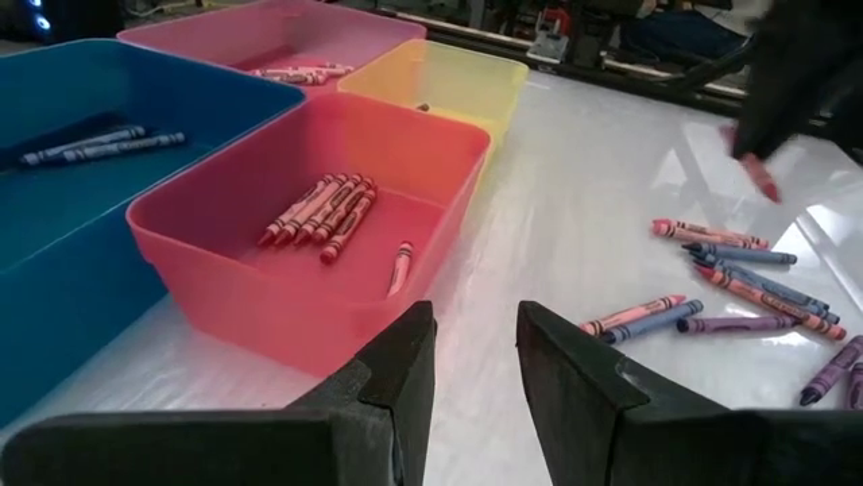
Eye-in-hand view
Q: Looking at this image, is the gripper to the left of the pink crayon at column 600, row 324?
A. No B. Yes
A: B. Yes
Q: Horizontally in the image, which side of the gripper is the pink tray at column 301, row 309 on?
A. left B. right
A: A. left
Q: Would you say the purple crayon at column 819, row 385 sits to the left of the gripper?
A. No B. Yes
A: A. No
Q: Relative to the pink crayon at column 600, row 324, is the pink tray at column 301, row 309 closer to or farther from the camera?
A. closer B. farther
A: A. closer
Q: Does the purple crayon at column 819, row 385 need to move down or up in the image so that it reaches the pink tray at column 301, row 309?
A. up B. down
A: A. up
